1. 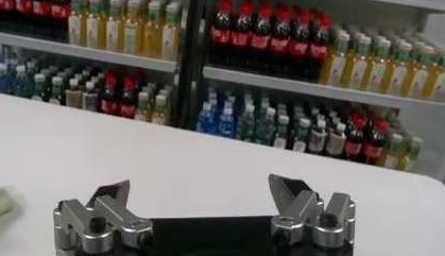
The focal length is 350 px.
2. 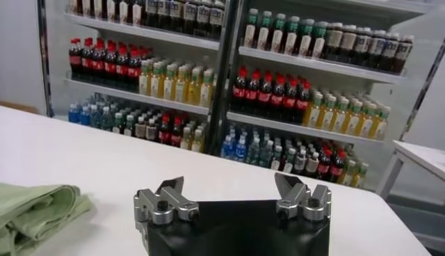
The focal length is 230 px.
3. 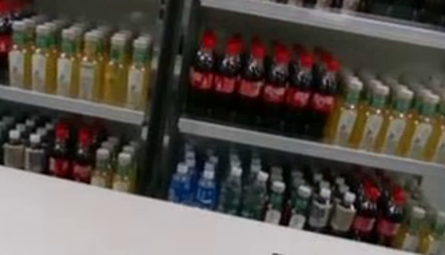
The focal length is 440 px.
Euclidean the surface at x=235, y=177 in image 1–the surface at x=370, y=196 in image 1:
0.2 m.
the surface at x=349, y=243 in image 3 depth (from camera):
0.6 m.
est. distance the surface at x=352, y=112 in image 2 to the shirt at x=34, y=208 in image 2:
1.3 m.
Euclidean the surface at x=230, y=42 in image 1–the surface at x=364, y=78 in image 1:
0.5 m.
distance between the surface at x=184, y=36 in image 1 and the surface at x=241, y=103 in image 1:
0.4 m.
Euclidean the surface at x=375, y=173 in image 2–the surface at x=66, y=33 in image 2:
2.0 m.
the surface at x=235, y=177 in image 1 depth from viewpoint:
0.5 m.
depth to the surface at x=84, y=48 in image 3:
1.3 m.
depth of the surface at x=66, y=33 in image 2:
1.3 m.
